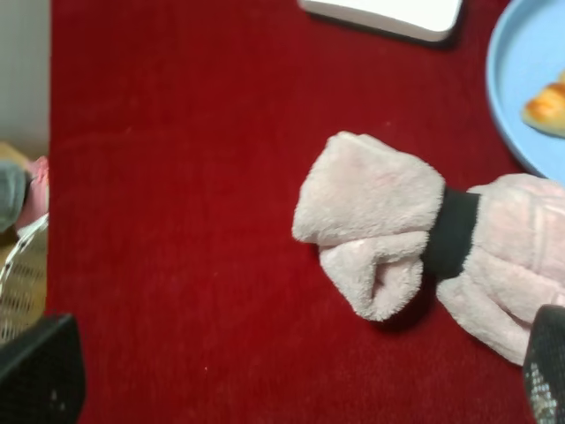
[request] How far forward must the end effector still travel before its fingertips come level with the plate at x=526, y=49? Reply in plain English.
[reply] To be level with the plate at x=526, y=49, the gripper must still advance 38.0 centimeters.
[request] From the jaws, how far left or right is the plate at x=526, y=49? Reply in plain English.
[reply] The lateral shift required before the jaws line up with the plate at x=526, y=49 is 20.5 centimeters to the right.
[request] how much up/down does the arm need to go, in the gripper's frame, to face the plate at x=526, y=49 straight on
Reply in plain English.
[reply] In the tool frame, the plate at x=526, y=49's up/down displacement from the approach line is 2.5 centimeters up.
